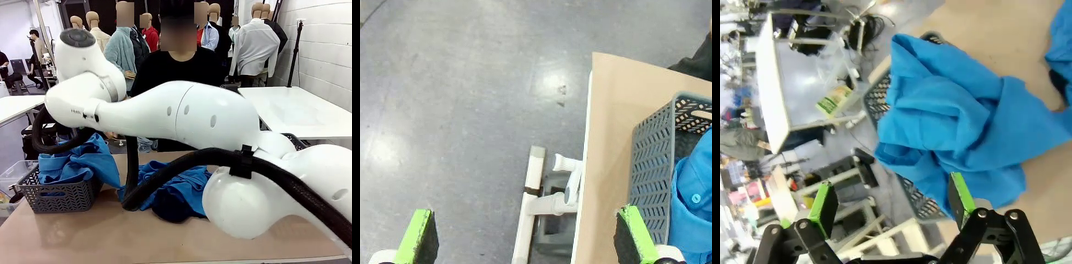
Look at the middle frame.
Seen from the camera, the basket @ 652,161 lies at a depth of 0.4 m.
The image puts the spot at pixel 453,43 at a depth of 1.4 m.
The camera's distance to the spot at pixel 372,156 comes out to 1.2 m.
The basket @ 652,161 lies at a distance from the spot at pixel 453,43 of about 1.2 m.
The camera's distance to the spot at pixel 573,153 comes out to 1.4 m.
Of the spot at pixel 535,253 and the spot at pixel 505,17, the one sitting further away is the spot at pixel 505,17.
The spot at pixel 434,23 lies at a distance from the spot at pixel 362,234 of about 1.0 m.
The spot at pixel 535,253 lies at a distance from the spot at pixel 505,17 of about 1.1 m.
